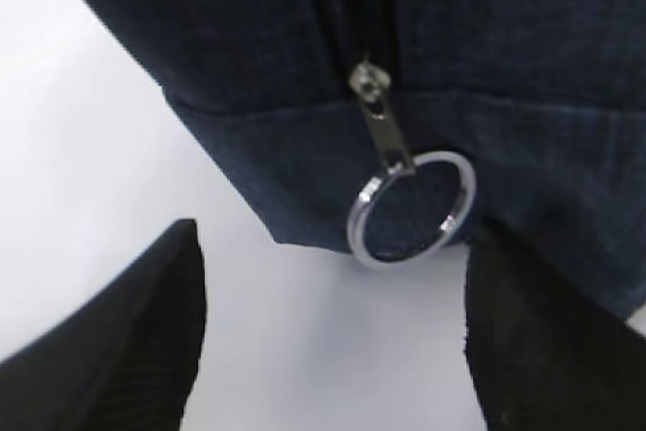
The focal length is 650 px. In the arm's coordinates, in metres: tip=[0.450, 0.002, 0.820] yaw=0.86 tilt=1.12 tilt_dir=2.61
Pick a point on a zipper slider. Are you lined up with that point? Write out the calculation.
Zipper slider: pixel (370, 82)
Going straight down, the gripper lands at: (419, 372)
Offset right in the picture ≈ 0.017 m (measured in the arm's xy plane; from this camera angle, the point appears left of the landing spot)
Offset up in the picture ≈ 0.019 m
Picture right, in the arm's axes = (cos(yaw), sin(yaw)) = (cos(0.86), sin(0.86)) = (0.652, 0.758)
Picture up, in the arm's axes = (-sin(yaw), cos(yaw)) = (-0.758, 0.652)
Move = offset right × picture right + offset up × picture up = 0.017 × (0.652, 0.758) + 0.019 × (-0.758, 0.652) = (-0.003, 0.025) m
New position = tip + move = (0.450, 0.002) + (-0.003, 0.025) = (0.447, 0.027) m
Length of the move = √((-0.003)² + 0.025²) = 0.025 m
Lined up (within 0.02 m)? 0.025 ≥ 0.02, so no
